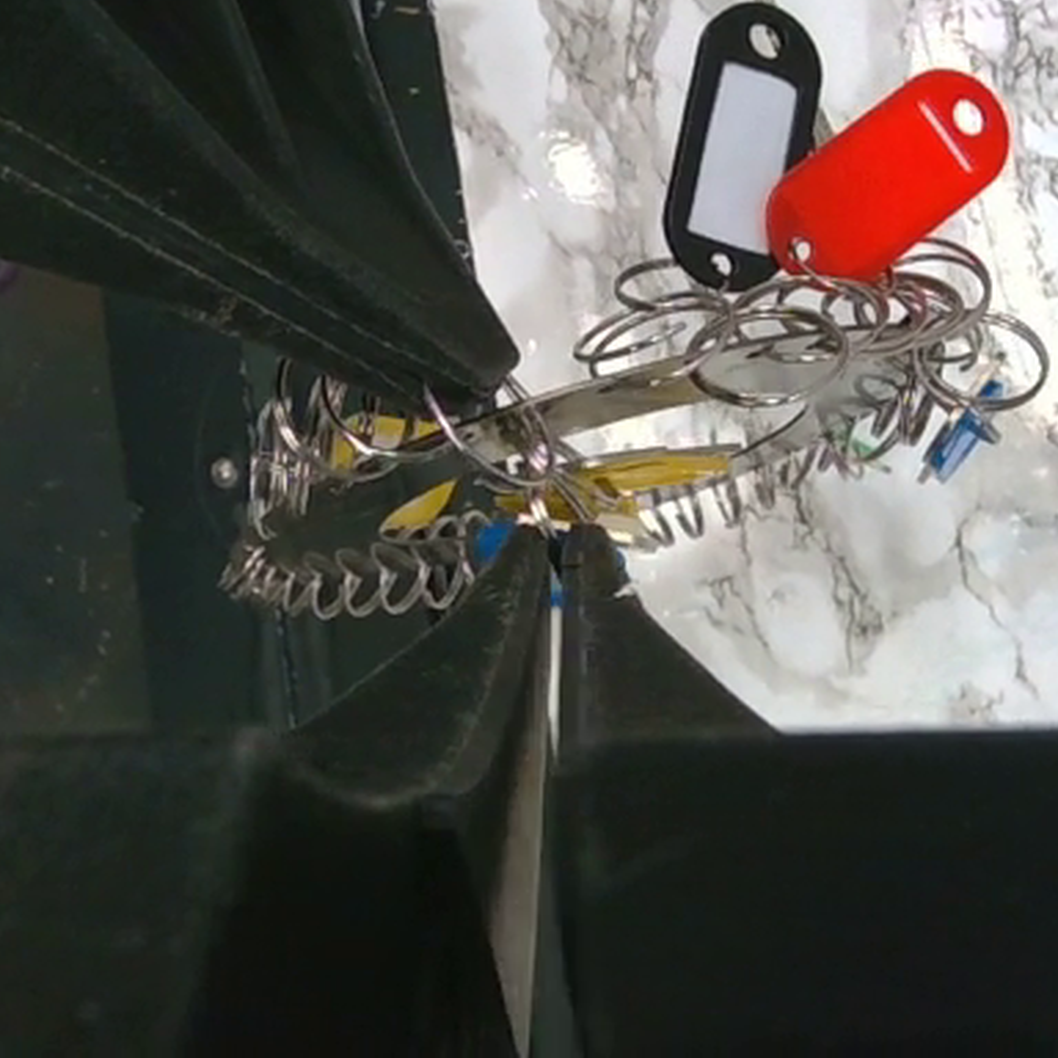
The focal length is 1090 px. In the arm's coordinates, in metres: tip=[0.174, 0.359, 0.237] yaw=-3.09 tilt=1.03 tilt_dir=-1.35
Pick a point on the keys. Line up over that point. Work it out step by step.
Keys: at (635, 472)
Where the gripper would land: (771, 549)
Offset right in the image ≈ 0.007 m (measured parallel to the ground, though from here the point appears left of the landing spot)
Offset up in the image ≈ 0.011 m
Image right, in the arm's axes = (cos(yaw), sin(yaw)) = (cos(-3.09), sin(-3.09)) = (-0.999, -0.052)
Image up, in the arm's axes = (-sin(yaw), cos(yaw)) = (0.052, -0.999)
Move = offset right * image right + offset up * image up = 0.007 * (-0.999, -0.052) + 0.011 * (0.052, -0.999) = (-0.006, -0.011) m
Target = tip + move = (0.174, 0.359) + (-0.006, -0.011) = (0.168, 0.348) m
Length of the move = sqrt((-0.006)^2 + (-0.011)^2) = 0.013 m
Lined up to begin with (within 0.02 m)? 0.013 < 0.02, so yes
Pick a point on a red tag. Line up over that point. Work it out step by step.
Red tag: at (883, 177)
Where the gripper would land: (771, 549)
Offset right in the image ≈ 0.045 m
Offset up in the image ≈ 0.059 m
Image right, in the arm's axes = (cos(yaw), sin(yaw)) = (cos(-3.09), sin(-3.09)) = (-0.999, -0.052)
Image up, in the arm's axes = (-sin(yaw), cos(yaw)) = (0.052, -0.999)
Move = offset right * image right + offset up * image up = 0.045 * (-0.999, -0.052) + 0.059 * (0.052, -0.999) = (-0.042, -0.061) m
Target = tip + move = (0.174, 0.359) + (-0.042, -0.061) = (0.132, 0.298) m
Length of the move = sqrt((-0.042)^2 + (-0.061)^2) = 0.074 m
Lined up to begin with (within 0.02 m)? 0.074 >= 0.02, so no
